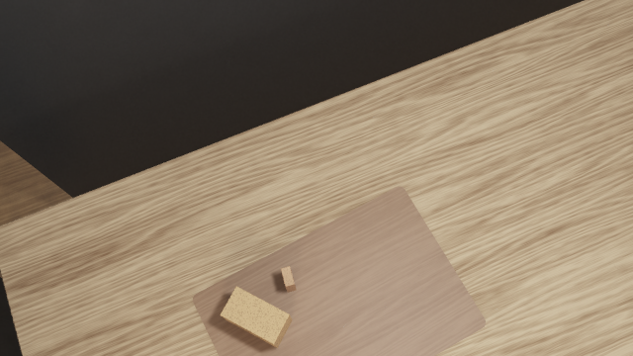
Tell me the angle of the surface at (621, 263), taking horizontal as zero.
about 0°
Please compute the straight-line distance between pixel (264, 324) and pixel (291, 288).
about 8 centimeters
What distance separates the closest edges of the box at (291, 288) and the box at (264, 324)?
about 3 centimeters
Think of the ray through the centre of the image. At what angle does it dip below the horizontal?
about 71°
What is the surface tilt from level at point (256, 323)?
about 0°
